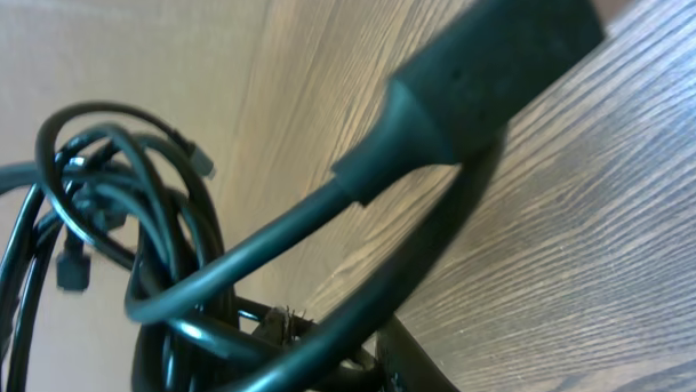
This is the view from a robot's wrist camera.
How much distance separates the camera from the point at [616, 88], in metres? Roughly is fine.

0.19 m

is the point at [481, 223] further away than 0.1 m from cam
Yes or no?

yes

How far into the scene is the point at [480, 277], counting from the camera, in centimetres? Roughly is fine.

27 cm

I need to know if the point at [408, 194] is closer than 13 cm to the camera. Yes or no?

no

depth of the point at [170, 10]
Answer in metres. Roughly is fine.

0.48 m

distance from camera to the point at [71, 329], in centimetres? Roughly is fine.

85 cm

